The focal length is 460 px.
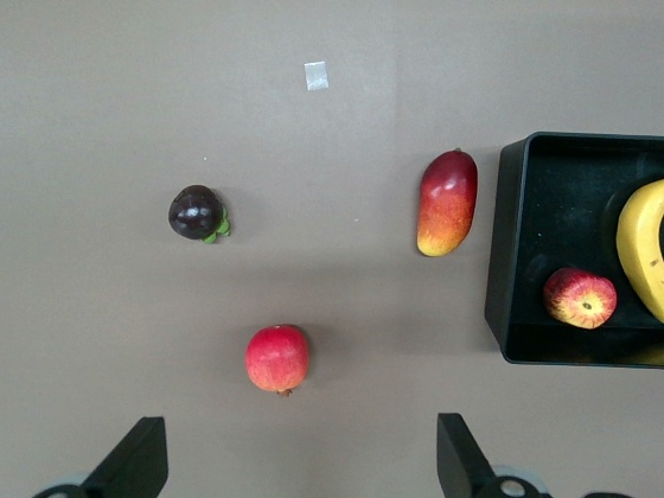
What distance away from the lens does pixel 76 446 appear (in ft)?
2.08

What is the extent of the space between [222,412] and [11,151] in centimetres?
42.1

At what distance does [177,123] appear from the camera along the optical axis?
0.54m

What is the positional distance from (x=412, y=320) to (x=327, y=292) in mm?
113

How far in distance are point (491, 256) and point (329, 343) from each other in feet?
0.76

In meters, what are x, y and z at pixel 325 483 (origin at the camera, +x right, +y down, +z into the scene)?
(-0.009, 0.326, 0.635)

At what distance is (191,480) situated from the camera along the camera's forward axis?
641mm

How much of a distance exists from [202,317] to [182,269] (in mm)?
66

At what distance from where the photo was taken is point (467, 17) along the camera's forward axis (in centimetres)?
51.4

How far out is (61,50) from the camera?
20.92 inches

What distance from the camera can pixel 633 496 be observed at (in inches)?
24.66

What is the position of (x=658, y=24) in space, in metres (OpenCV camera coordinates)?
(0.365, -0.251, 0.510)

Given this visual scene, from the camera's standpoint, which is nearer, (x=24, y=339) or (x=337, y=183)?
(x=337, y=183)

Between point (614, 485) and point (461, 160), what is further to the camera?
point (614, 485)

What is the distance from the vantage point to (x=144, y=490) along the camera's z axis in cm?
13.3

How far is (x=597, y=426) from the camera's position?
60.8 cm

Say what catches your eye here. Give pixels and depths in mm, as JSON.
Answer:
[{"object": "apple", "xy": [579, 298], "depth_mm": 507}, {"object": "banana", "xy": [652, 253], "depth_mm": 523}, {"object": "box", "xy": [508, 260], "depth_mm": 480}]

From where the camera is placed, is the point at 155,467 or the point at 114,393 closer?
the point at 155,467
